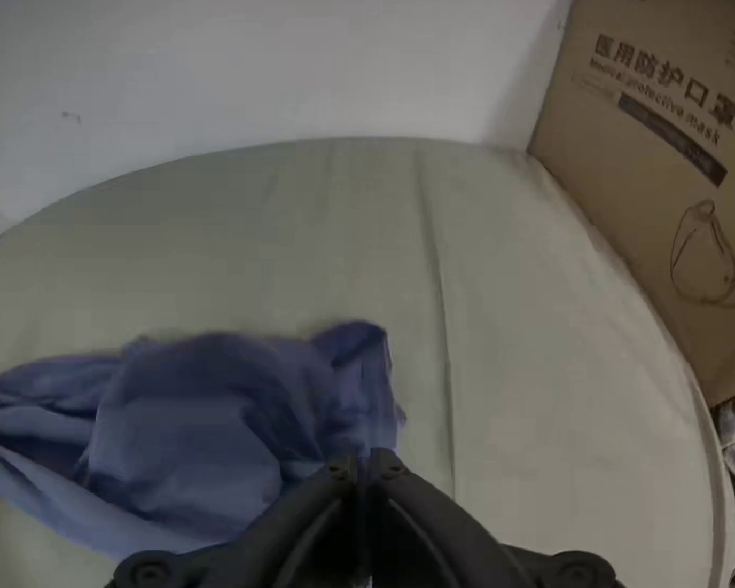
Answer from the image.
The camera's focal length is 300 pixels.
If you measured straight from the surface at (568, 254) to the surface at (603, 252) with a ruler, what would you get? I need it in cm.
=> ~8.7 cm
Tell me if the surface at (611, 377) is beyond 12 cm from the camera. Return a boolean.
=> true
If you measured straight from the surface at (414, 154) to the surface at (367, 60) with a ruler, what would you get? I need it in cm.
=> ~18.3 cm
